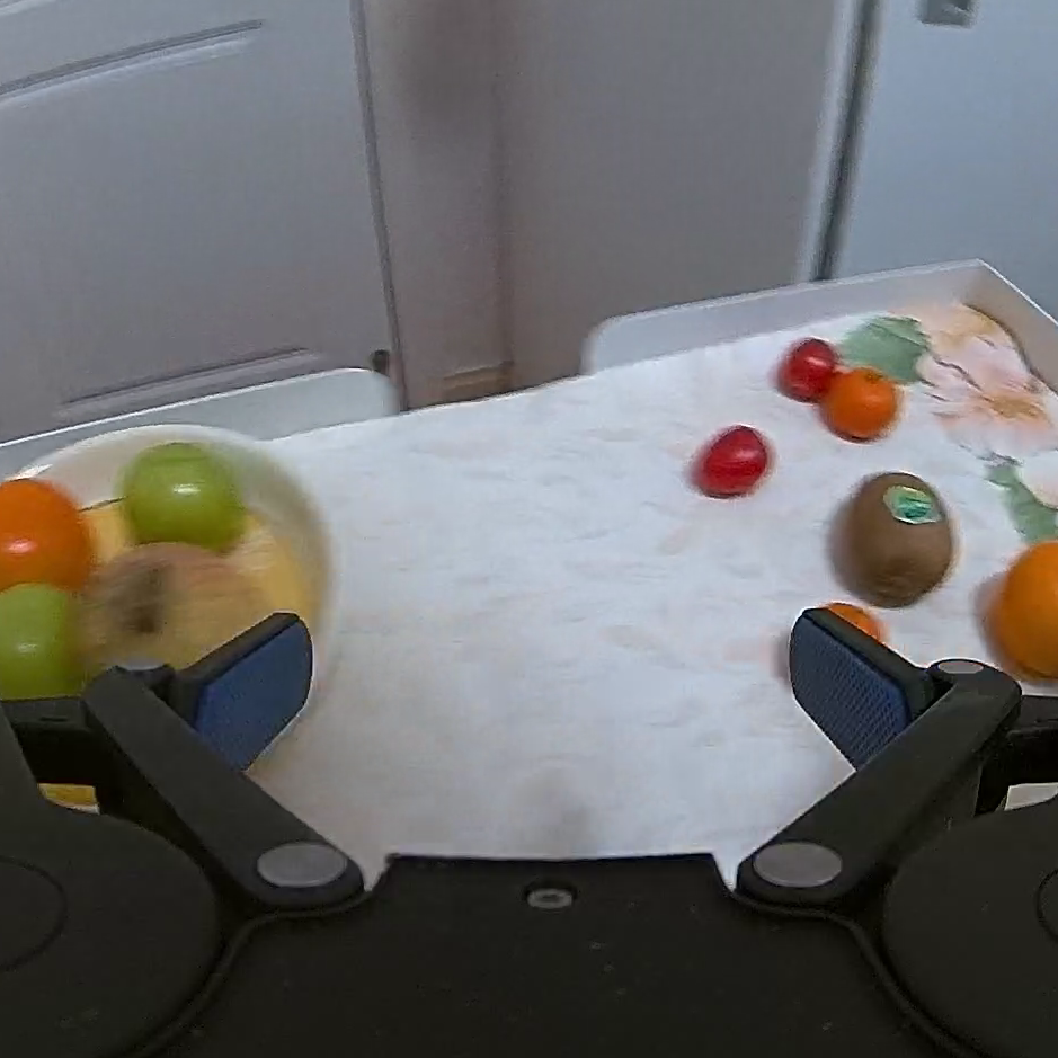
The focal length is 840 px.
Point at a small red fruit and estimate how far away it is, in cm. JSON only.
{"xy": [732, 459], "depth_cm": 37.7}
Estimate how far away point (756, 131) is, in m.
0.554
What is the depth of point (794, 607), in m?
0.337
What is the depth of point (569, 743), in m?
0.291
